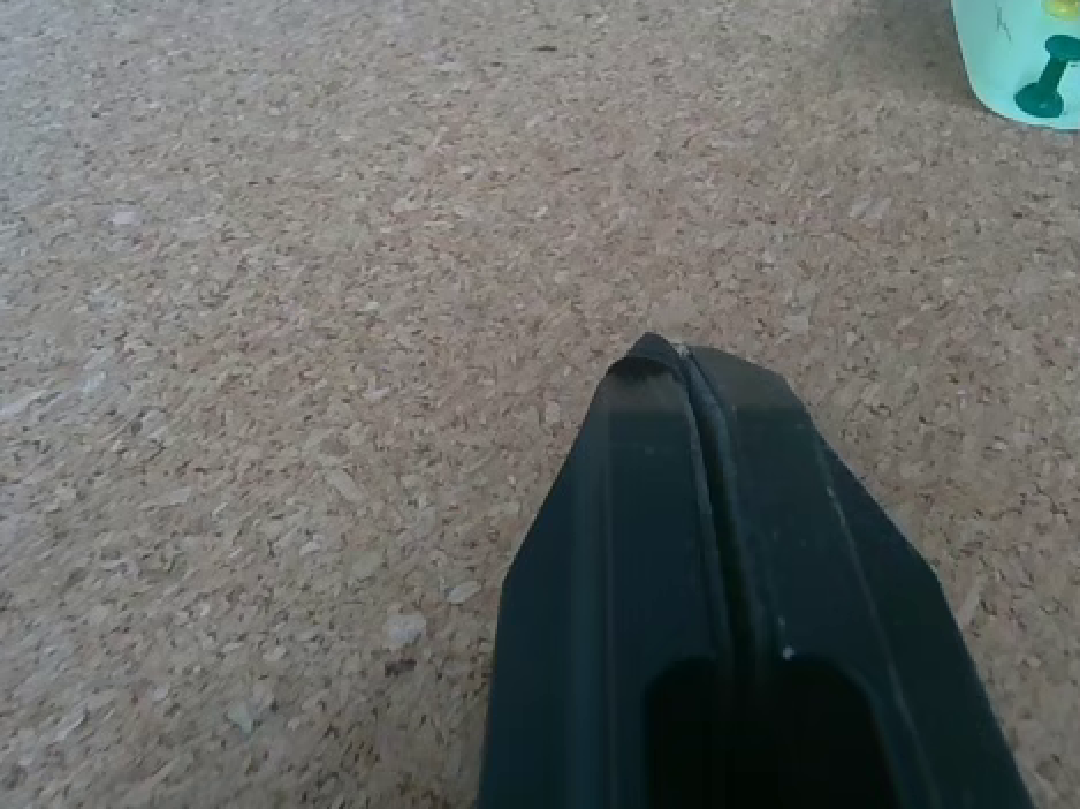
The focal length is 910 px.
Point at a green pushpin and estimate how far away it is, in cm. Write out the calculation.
Pixel: (1039, 97)
Edges: (1033, 114), (1071, 38)
Span in the image = sqrt((1071 - 1033)**2 + (114 - 38)**2) = 85 px
Physical span ~ 1.3 cm
Depth = focal length * physical span / span in the image = 910 * 1.3 / 85 = 13.9 cm
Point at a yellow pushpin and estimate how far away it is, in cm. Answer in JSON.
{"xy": [1065, 3], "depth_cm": 17.3}
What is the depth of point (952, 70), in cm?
16.3
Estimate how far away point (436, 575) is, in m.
0.10
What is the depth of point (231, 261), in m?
0.13
